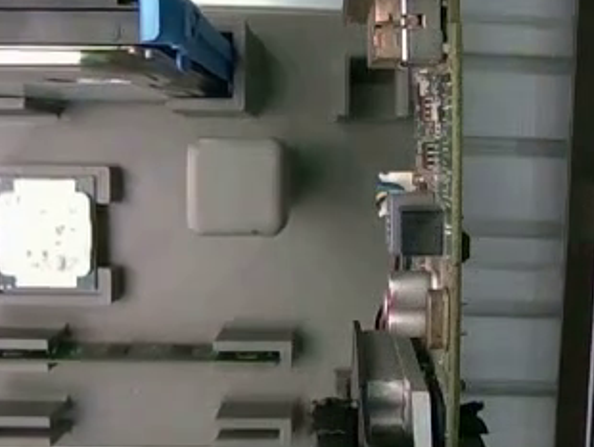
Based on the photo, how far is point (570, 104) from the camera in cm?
35.0

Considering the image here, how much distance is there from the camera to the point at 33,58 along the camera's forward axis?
0.708ft

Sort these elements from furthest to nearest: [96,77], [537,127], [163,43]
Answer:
[537,127] → [96,77] → [163,43]

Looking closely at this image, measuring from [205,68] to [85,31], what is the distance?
6.2cm

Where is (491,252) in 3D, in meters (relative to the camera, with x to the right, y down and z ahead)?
(0.095, 0.014, 0.362)

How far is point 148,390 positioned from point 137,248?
0.069 meters

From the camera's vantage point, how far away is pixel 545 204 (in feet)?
1.170

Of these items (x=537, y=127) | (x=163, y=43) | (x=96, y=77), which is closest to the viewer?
(x=163, y=43)

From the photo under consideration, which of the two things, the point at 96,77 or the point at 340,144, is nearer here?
the point at 96,77

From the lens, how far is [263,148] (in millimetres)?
220

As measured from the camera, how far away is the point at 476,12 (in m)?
0.352

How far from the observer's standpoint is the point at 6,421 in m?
0.356

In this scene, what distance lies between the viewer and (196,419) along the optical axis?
0.373 m

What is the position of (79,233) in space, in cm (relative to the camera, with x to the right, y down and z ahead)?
(-9.9, 0.4, 35.4)

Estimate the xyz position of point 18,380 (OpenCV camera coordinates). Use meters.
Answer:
(-0.134, 0.076, 0.376)

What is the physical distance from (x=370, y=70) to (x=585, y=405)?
7.43 inches

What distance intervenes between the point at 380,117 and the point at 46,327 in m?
0.188

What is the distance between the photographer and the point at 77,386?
1.232ft

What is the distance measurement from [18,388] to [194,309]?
0.308 feet

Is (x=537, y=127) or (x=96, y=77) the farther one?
(x=537, y=127)

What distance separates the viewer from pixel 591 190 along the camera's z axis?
0.340m

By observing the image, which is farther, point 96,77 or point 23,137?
point 23,137

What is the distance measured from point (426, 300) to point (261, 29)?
24.7 cm
